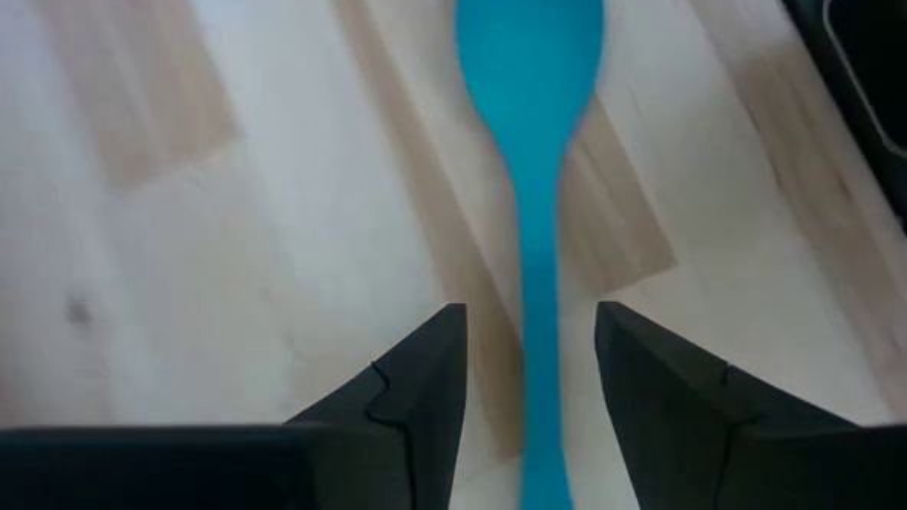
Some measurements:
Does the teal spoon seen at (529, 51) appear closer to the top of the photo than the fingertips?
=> yes
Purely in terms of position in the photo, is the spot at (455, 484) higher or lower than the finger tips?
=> lower
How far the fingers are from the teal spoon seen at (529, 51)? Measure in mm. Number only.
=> 65
